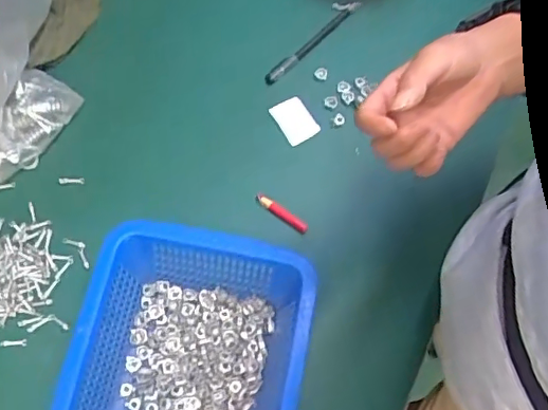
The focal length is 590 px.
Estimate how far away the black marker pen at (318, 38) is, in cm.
71.1
